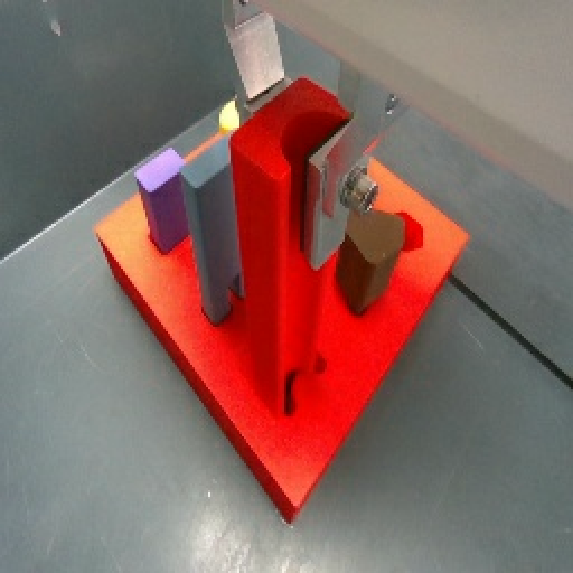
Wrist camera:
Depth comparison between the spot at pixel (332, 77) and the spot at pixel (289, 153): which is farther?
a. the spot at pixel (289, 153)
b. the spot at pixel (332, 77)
b
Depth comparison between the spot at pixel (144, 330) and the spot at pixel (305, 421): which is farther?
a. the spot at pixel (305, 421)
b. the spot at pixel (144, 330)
b
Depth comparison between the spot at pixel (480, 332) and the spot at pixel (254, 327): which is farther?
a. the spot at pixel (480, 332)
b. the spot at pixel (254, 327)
a
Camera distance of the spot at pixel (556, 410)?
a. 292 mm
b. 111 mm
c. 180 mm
a
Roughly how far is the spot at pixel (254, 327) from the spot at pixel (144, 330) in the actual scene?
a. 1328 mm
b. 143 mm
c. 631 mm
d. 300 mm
b
